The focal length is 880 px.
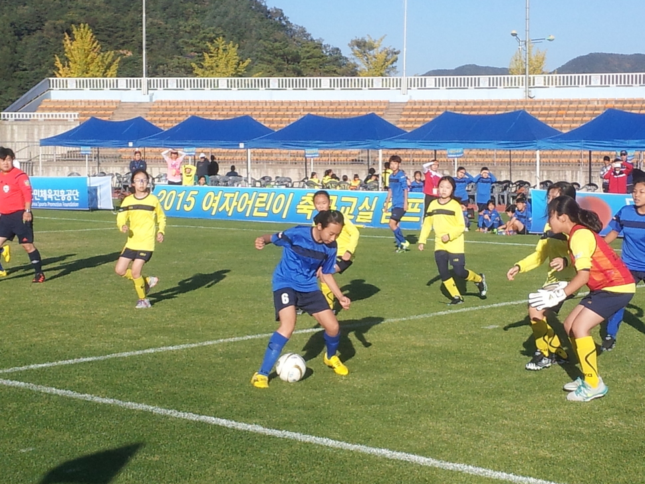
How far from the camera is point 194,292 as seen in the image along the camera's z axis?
13.0 meters

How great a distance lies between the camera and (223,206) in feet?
88.1

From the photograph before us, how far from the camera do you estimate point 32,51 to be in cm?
7888

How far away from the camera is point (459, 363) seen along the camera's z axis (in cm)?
862

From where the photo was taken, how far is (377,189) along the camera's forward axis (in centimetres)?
2912

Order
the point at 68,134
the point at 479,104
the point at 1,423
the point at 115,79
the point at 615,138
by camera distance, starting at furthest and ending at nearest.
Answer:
the point at 115,79 > the point at 479,104 > the point at 68,134 > the point at 615,138 > the point at 1,423

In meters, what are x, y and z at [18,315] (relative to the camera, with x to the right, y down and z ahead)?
(-3.84, 0.93, 11.06)

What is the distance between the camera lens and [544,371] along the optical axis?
27.3 ft

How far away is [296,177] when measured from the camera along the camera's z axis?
40.0 metres

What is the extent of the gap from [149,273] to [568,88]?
31283 mm

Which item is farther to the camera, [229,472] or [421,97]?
[421,97]

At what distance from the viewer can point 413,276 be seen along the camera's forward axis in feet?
48.1

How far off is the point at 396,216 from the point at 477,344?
9135 millimetres

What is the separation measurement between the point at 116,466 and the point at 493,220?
1804cm

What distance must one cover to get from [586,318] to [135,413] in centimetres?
375

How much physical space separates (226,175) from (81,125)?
252 inches

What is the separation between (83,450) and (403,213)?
43.8ft

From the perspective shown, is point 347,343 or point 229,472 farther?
point 347,343

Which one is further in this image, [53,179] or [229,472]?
[53,179]

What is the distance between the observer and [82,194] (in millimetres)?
29391

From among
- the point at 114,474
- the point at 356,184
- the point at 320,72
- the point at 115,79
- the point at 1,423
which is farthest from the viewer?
the point at 320,72

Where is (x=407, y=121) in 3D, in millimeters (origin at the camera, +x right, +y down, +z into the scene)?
(4067, -5713, 41719)

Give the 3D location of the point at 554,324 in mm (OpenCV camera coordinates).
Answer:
(2357, 835, 8914)
